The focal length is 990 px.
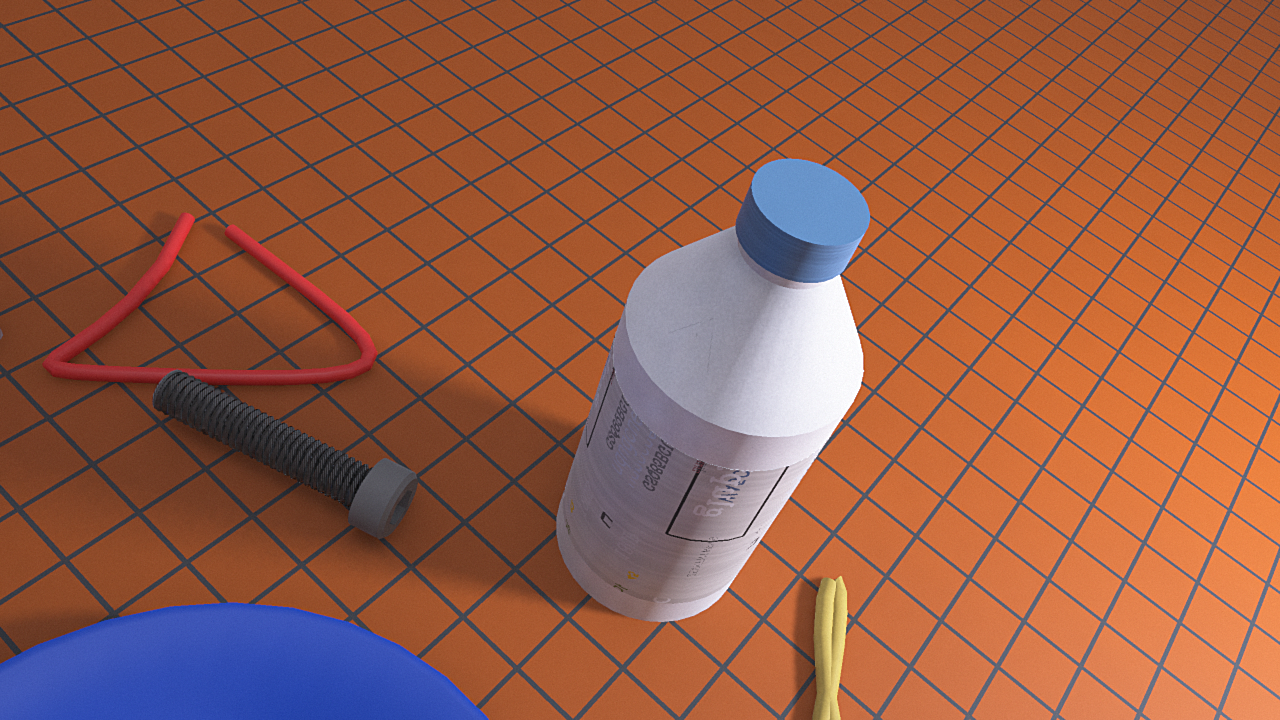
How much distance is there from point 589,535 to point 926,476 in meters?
0.162

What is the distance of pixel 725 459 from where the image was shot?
0.265 metres

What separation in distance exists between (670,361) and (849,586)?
158 mm

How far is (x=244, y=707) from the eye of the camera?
286mm

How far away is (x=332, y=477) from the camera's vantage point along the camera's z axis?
330 mm

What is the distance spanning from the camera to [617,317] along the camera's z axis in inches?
16.81

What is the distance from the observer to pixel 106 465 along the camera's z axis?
0.333 m

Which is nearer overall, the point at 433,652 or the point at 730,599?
the point at 433,652

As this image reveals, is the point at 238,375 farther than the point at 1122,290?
No

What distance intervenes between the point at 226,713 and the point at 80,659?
42 mm

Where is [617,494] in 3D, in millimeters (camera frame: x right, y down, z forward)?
(-7, 40, 298)

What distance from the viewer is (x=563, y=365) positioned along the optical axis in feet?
1.325

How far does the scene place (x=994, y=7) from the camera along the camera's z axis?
68.5 centimetres

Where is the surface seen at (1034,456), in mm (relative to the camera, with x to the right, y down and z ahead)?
(172, 42, 433)

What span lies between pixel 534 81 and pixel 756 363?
315mm

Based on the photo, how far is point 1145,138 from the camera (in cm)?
62.2

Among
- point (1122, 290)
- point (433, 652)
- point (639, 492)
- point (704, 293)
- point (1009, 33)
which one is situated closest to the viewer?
point (704, 293)
